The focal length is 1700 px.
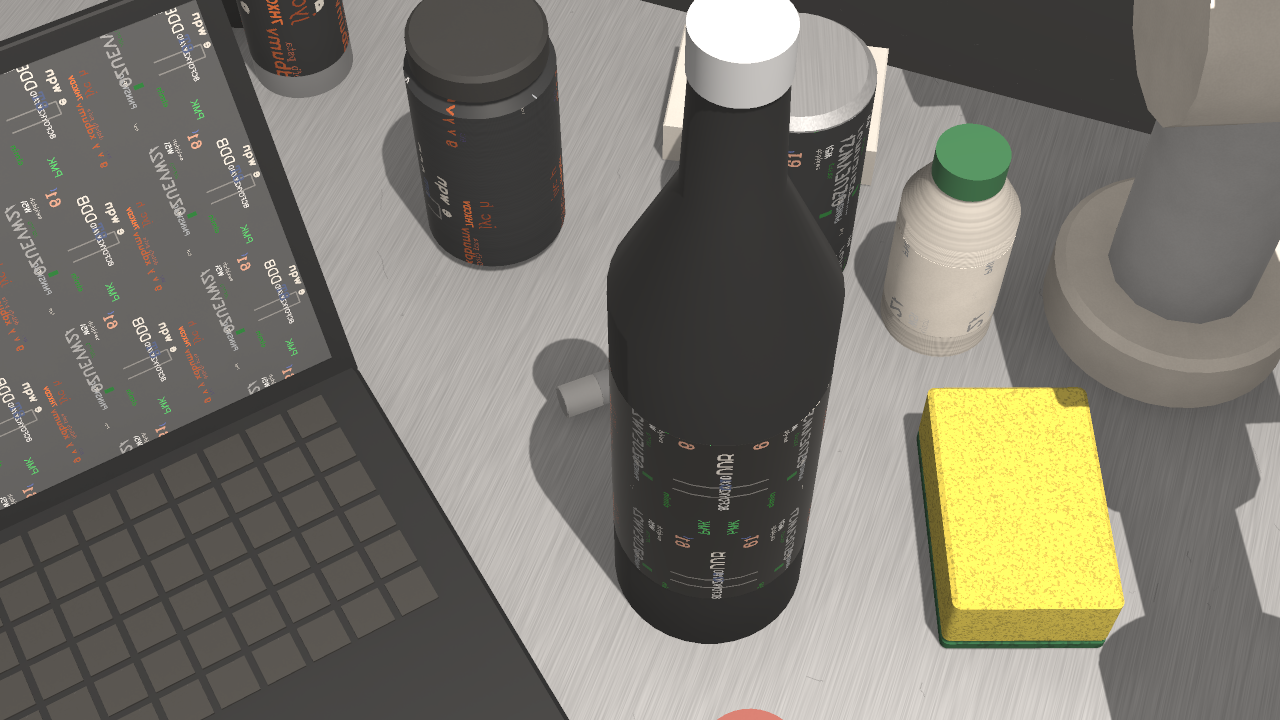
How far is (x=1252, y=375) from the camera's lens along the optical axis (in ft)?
2.369

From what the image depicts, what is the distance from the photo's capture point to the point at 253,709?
64.6 centimetres

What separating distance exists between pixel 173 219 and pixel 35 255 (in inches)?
2.10

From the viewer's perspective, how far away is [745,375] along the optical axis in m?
0.519

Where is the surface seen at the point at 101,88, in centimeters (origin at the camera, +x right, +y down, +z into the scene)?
(-19.9, -10.1, 62.9)

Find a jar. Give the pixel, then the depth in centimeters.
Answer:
(486,126), 69.6 centimeters

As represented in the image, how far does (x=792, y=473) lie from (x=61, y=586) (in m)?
0.301

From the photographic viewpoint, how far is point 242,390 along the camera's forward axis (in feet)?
2.340

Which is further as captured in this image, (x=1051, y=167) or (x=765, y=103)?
(x=1051, y=167)

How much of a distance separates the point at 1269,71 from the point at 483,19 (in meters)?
0.305

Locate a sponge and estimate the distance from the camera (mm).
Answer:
(1017,519), 662 mm

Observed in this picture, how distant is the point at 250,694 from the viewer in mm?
649

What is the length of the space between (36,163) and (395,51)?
0.262 metres

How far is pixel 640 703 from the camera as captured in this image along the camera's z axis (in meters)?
0.660

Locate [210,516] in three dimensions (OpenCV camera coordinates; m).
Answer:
(-0.175, 0.064, 0.692)

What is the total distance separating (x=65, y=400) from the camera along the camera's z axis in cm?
67.7

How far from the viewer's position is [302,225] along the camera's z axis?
0.693m

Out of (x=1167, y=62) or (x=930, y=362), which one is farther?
(x=930, y=362)

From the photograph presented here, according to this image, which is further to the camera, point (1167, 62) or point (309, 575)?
point (309, 575)
